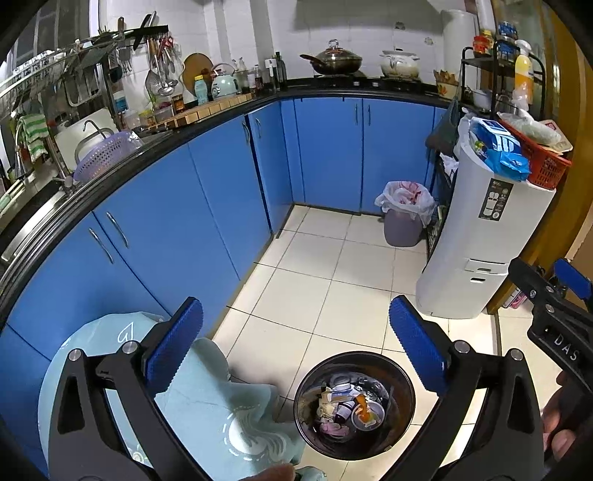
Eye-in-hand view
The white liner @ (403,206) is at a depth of 39.8 in.
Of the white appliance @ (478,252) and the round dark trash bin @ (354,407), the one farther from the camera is the white appliance.
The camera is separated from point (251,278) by 45.9 in.
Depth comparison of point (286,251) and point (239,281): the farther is point (286,251).
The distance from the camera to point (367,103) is 38.0 in.
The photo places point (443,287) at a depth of 29.7 in.
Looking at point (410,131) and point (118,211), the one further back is point (410,131).
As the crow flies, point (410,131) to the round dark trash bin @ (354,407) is 47.1 in.
